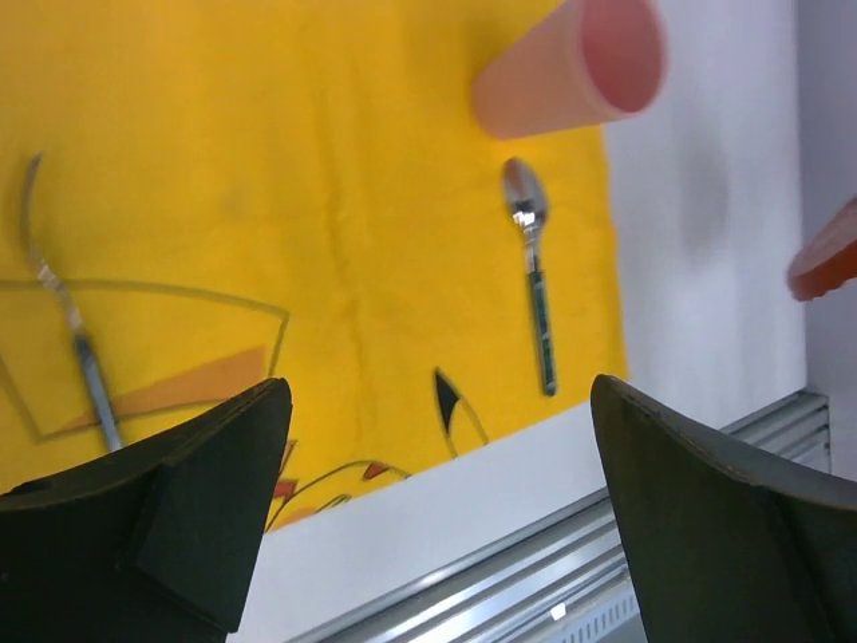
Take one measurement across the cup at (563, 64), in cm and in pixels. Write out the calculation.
Actual size ≈ 13.6 cm
Endpoints: (475, 80), (664, 48)
Size in pixels = √((664 − 475)² + (80 − 48)²) = 192 px
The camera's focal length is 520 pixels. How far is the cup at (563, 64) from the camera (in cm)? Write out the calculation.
Depth = focal length × actual size ÷ size in pixels = 520 × 13.6 ÷ 192 = 36.8 cm
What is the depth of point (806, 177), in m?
0.703
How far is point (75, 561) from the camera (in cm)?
6.4
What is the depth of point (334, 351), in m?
0.377
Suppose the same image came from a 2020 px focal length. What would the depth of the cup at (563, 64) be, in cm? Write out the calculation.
Depth = focal length × actual size ÷ size in pixels = 2020 × 13.6 ÷ 192 = 143.1 cm
